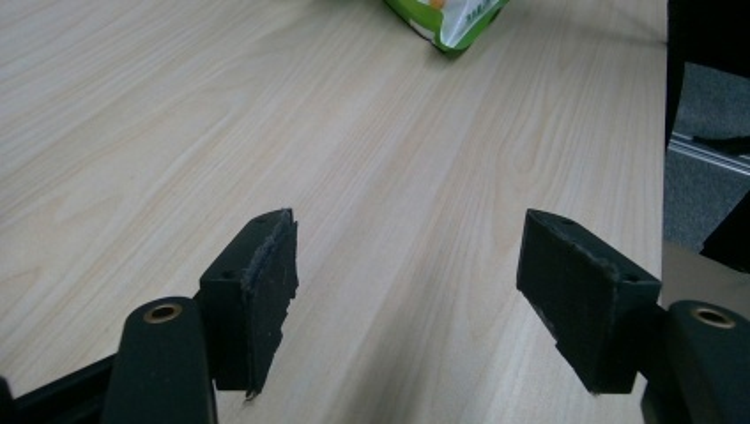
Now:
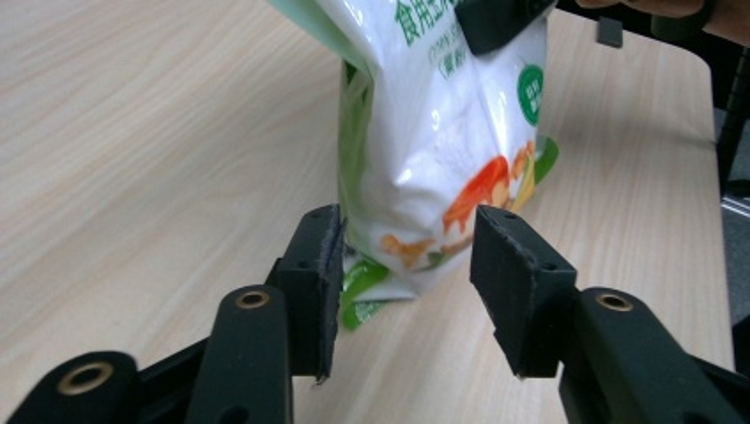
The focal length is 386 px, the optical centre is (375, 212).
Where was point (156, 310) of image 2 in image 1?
[164, 168]
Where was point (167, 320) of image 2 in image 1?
[173, 175]
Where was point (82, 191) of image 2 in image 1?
[96, 89]
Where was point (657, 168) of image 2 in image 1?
[610, 64]
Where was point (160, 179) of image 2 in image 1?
[163, 79]
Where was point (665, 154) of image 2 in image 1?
[619, 53]
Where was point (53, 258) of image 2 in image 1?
[76, 135]
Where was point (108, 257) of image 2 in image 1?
[122, 133]
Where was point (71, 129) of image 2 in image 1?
[84, 45]
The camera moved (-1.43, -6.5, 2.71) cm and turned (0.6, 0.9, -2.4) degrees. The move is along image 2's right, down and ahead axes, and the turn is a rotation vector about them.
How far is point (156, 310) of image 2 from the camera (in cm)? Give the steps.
Same point in image 1: (164, 168)
Lens distortion: small
Corrected for the turn = (164, 168) rotated by (-0.6, -0.9, 2.4) degrees = (158, 163)
Shift in y = 163 - 310 = -147 px
Pixels from centre = 163 - 212 = -49 px
Depth = (focal length * move down - pixels from centre * move ahead) / shift = (386 * (-6.5) - (-49) * 2.71) / (-147) = (-2509 - (-132.79)) / (-147) = -2376.21 / (-147) = 16.2 cm
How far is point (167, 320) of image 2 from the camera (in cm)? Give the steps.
Same point in image 1: (173, 175)
Lens distortion: small
Corrected for the turn = (173, 175) rotated by (-0.6, -0.9, 2.4) degrees = (167, 170)
Shift in y = 170 - 320 = -150 px
Pixels from centre = 170 - 212 = -42 px
Depth = (focal length * move down - pixels from centre * move ahead) / shift = (386 * (-6.5) - (-42) * 2.71) / (-150) = (-2509 - (-113.82)) / (-150) = -2395.18 / (-150) = 16.0 cm
